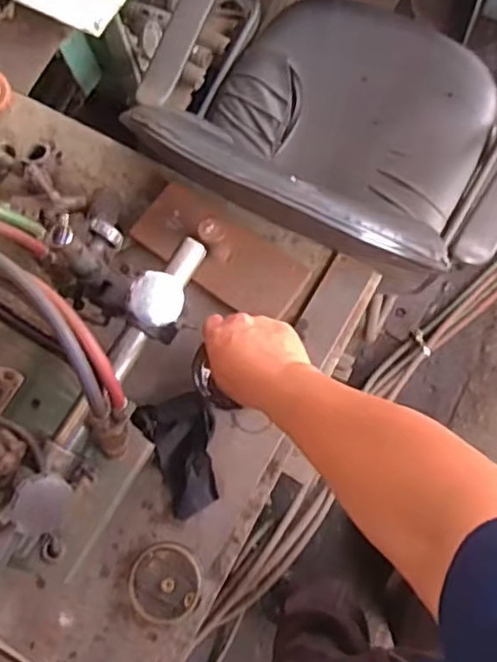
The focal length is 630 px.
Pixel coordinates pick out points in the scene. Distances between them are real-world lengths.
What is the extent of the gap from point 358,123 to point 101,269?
643 millimetres

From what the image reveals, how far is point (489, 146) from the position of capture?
1.09m

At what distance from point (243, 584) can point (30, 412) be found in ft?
1.80

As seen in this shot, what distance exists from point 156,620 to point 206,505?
0.13 m

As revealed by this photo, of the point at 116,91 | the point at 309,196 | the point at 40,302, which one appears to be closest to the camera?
the point at 40,302

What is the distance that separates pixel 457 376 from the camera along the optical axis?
144.4cm

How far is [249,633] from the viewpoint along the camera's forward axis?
53.20 inches

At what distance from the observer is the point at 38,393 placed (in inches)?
26.66

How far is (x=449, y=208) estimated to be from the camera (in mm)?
1069

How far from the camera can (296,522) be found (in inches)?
42.94

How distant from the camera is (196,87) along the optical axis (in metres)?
1.10

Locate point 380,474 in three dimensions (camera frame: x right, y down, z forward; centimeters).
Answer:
(8.6, 9.2, 42.1)

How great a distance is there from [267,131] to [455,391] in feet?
2.44

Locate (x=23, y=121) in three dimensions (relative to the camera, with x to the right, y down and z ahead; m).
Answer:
(-0.324, -0.303, 0.877)

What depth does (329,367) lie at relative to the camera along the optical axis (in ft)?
2.59

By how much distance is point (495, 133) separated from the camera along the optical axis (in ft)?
3.63

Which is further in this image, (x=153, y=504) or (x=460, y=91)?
(x=460, y=91)

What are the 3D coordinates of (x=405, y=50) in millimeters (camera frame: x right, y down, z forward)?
(283, -507, 1095)

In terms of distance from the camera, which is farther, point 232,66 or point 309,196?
point 232,66

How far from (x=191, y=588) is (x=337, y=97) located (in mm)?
815

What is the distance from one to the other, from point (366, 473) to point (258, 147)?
0.77 meters

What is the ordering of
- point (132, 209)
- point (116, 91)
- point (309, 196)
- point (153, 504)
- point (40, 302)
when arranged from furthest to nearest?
1. point (116, 91)
2. point (132, 209)
3. point (153, 504)
4. point (309, 196)
5. point (40, 302)

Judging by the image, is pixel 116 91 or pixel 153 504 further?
pixel 116 91
